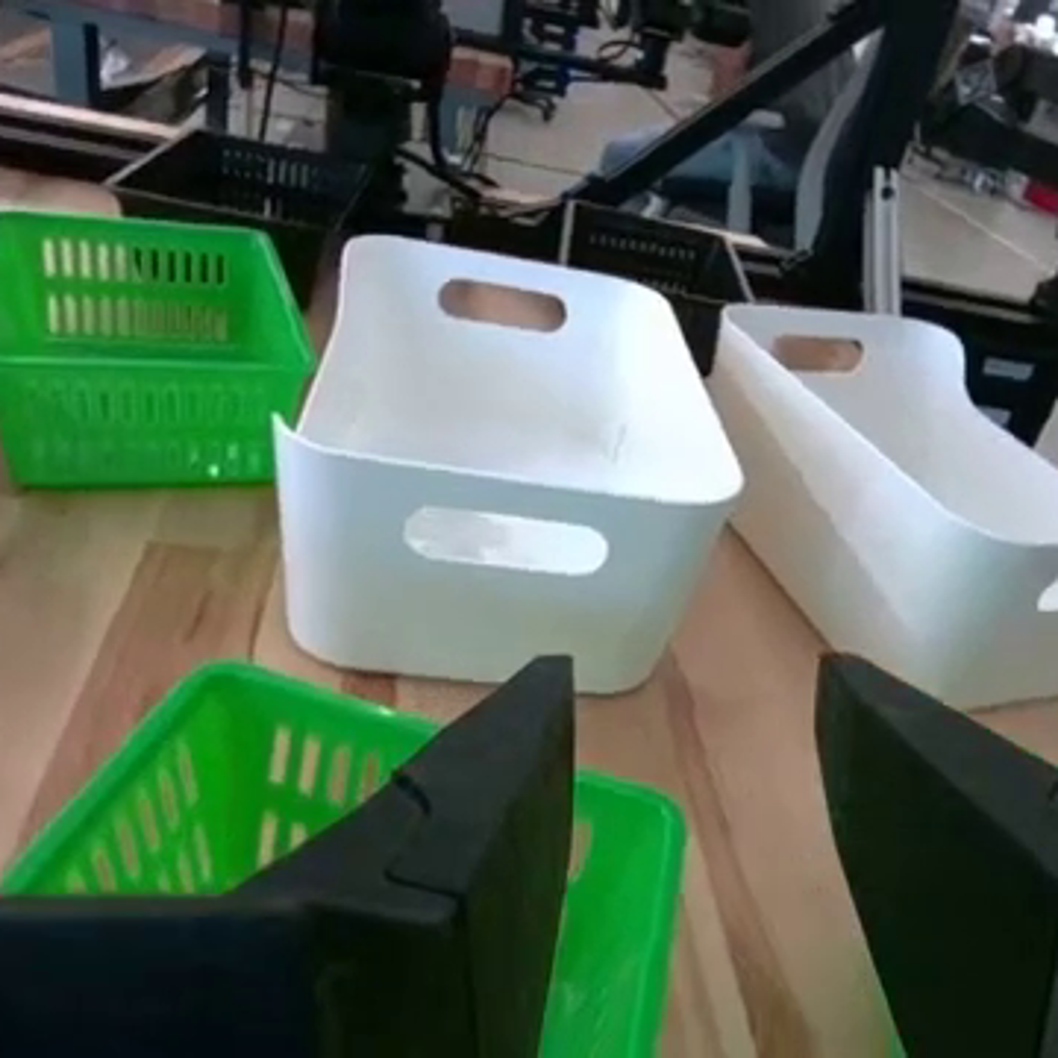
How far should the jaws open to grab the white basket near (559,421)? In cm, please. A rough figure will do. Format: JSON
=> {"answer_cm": 12}
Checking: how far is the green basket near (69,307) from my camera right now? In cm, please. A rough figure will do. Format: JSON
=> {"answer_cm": 43}
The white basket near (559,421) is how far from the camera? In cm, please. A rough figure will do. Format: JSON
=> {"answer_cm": 44}
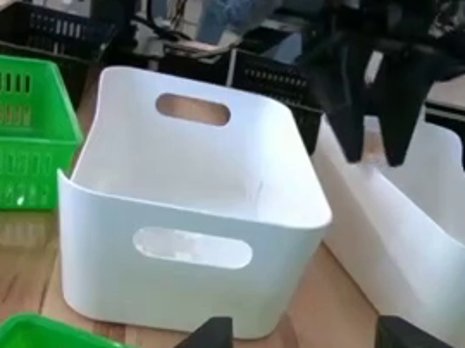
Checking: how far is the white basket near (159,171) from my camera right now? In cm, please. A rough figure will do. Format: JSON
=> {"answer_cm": 42}
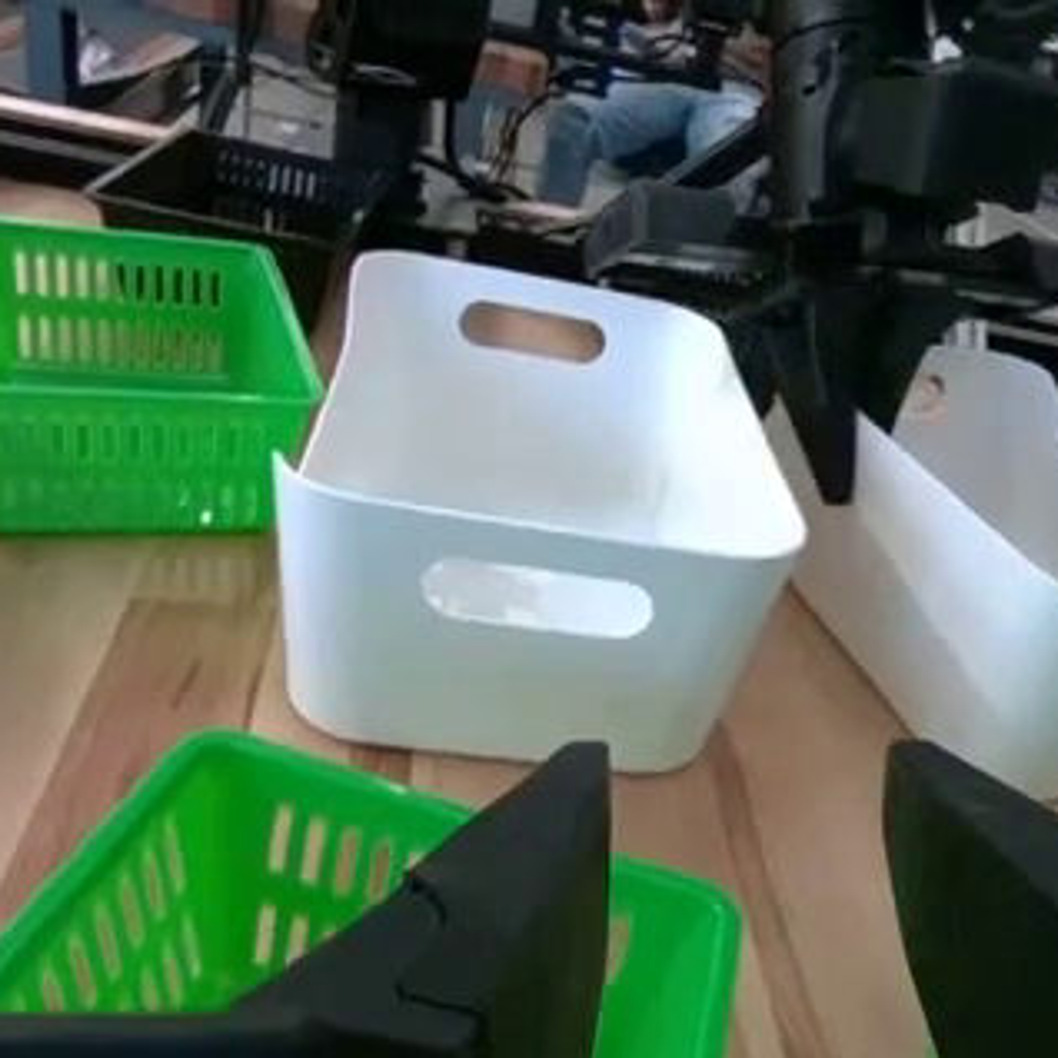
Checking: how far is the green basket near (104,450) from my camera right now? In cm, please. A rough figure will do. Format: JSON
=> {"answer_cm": 33}
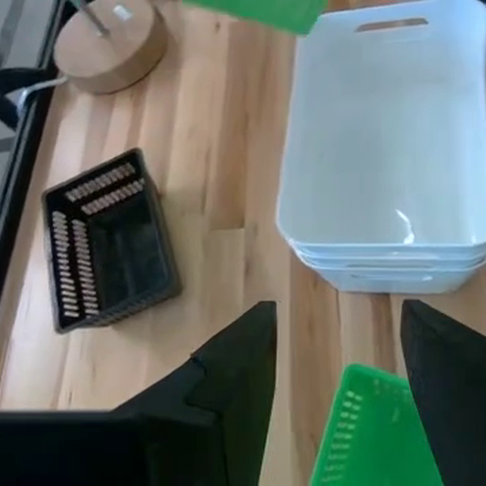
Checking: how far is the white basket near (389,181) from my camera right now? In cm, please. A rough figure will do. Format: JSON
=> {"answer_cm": 39}
